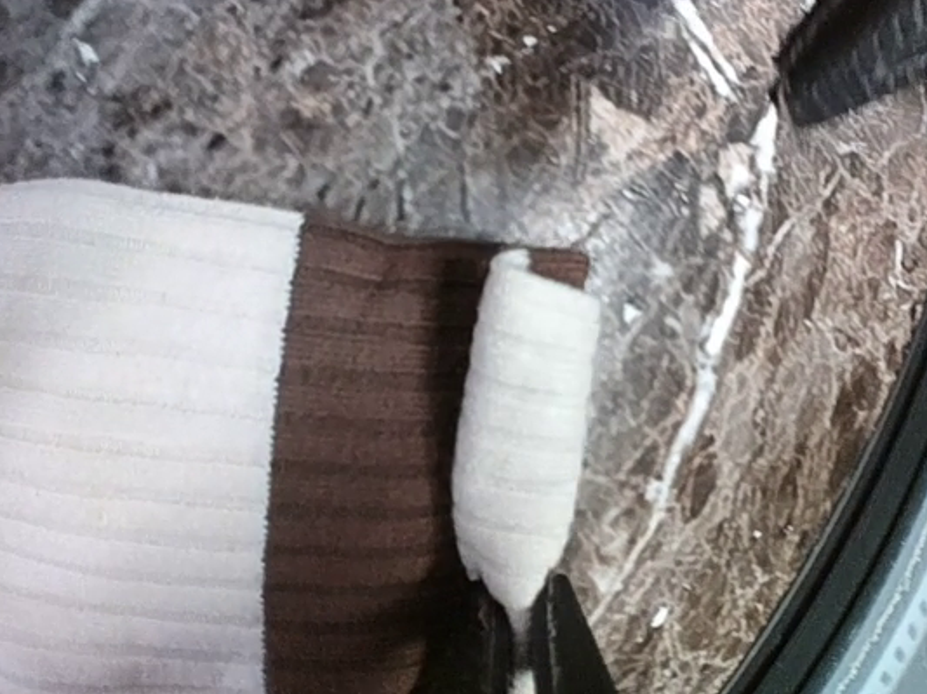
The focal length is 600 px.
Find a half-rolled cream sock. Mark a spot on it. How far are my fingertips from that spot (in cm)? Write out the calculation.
Where the fingertips would meet: at (519, 595), depth ≈ 9.0 cm
Half-rolled cream sock: at (524, 416), depth ≈ 8.1 cm
Ahead = object depth − fingertip depth = 8.1 − 9.0 = -0.9 cm
Right of the fingertips ≈ 0.0 cm
Down from the fingertips ≈ -3.4 cm
Straight-line distance = √(ahead² + right² + down²) = √((-0.9)² + 0.0² + (-3.4)²) = 3.5 cm
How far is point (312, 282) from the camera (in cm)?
8.5
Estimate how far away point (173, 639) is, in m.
0.070
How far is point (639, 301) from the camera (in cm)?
11.6
